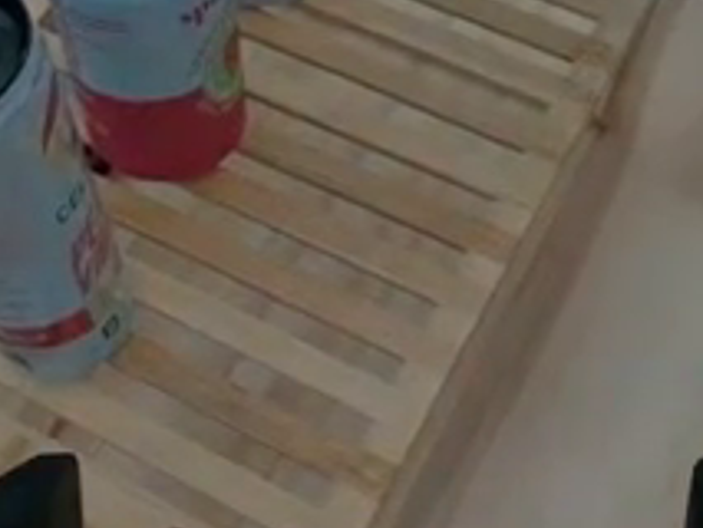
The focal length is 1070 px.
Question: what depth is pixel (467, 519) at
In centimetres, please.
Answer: ~54.1 cm

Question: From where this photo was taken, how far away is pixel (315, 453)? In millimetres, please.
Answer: ~383 mm

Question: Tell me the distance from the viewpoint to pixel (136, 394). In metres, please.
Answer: ~0.393 m

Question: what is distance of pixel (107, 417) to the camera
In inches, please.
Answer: ~15.2 in

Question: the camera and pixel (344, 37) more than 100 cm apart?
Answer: no

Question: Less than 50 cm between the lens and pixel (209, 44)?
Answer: yes

